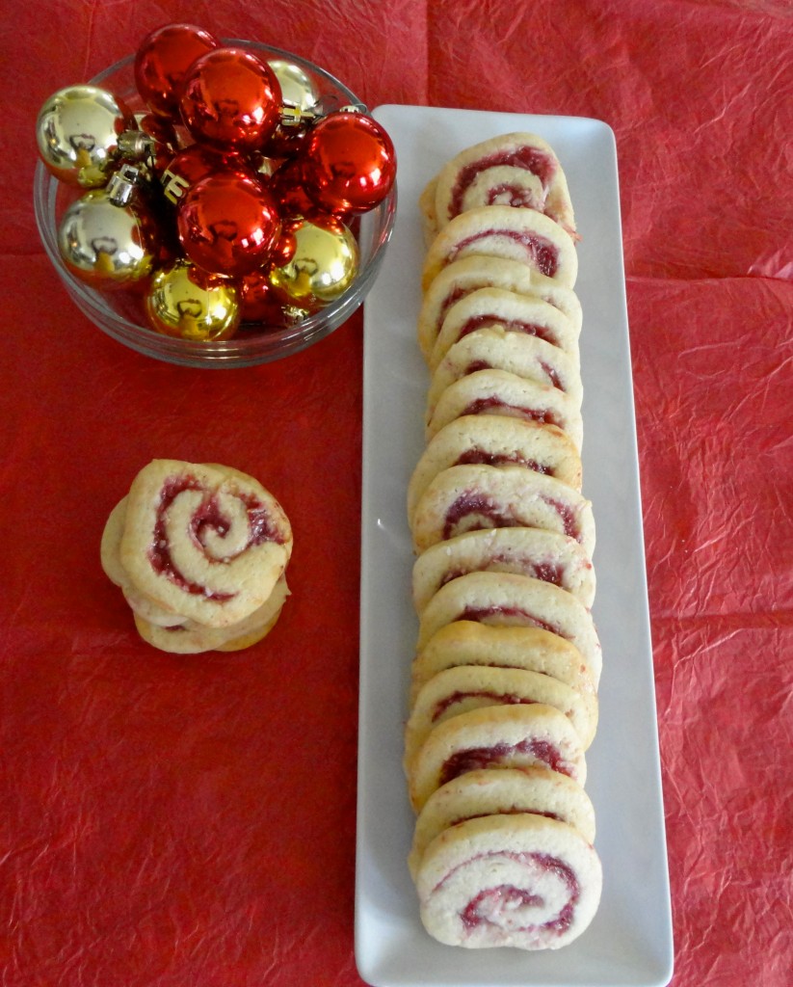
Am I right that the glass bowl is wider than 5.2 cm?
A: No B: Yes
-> B
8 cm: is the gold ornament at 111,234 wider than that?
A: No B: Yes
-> A
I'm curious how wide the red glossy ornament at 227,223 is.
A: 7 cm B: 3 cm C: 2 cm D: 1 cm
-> B
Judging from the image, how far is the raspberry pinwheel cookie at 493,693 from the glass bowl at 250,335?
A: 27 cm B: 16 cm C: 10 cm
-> B
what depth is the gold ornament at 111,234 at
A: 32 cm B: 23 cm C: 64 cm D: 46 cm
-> D
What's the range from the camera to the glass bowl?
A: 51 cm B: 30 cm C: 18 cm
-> A
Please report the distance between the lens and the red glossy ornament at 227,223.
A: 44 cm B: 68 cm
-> A
